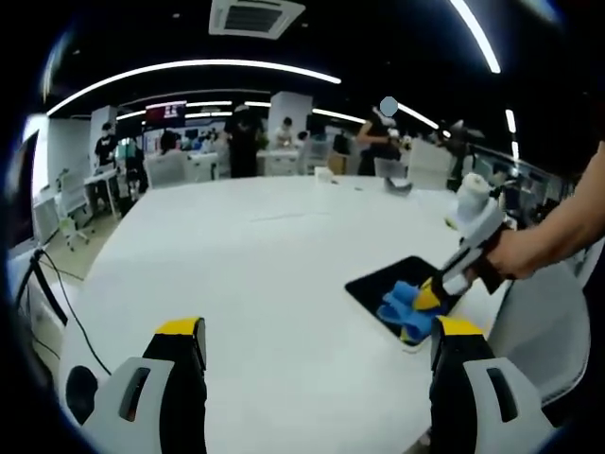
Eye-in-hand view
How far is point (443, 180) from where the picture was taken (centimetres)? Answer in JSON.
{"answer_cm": 147.9}
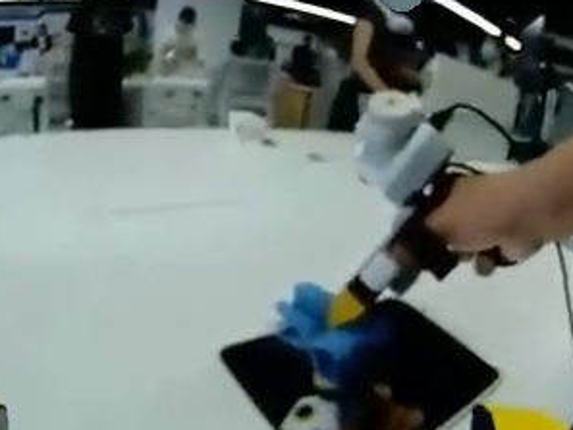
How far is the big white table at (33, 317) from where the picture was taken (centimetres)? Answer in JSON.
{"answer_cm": 31.6}
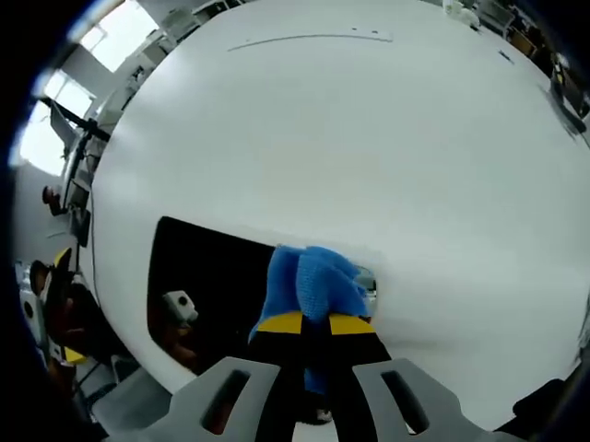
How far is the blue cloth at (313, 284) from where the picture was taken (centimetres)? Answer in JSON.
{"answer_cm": 10.4}
